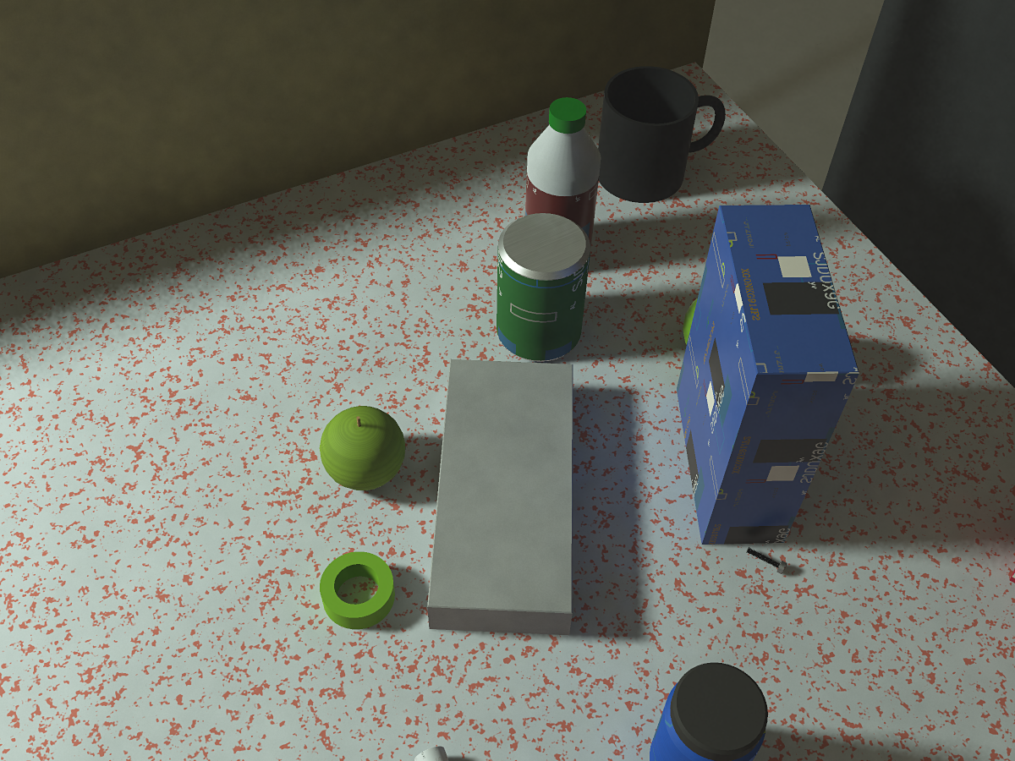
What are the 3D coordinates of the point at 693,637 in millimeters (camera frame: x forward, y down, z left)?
(787, 184, -133)

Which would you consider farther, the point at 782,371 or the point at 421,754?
the point at 421,754

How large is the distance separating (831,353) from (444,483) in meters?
0.300

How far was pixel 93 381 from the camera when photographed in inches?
36.10

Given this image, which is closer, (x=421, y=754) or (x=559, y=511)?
(x=421, y=754)

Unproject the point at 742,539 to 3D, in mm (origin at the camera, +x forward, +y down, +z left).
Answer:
(828, 120, -177)

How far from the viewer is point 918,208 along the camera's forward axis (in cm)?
136.4

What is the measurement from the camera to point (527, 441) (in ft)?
2.768

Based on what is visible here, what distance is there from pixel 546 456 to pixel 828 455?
23.5 cm

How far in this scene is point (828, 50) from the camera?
2.773 meters

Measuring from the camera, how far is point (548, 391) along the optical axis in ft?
2.868

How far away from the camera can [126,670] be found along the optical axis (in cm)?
76.4

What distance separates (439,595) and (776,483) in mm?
248

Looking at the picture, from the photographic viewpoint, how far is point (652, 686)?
30.08 inches

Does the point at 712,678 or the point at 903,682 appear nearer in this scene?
the point at 712,678

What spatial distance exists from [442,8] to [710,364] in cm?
43.6

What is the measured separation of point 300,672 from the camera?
76.5cm
